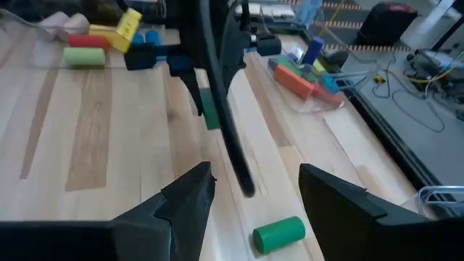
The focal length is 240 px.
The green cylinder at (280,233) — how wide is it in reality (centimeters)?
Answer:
roughly 2.7 centimeters
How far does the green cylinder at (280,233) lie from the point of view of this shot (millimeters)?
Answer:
Maybe 285 millimeters.
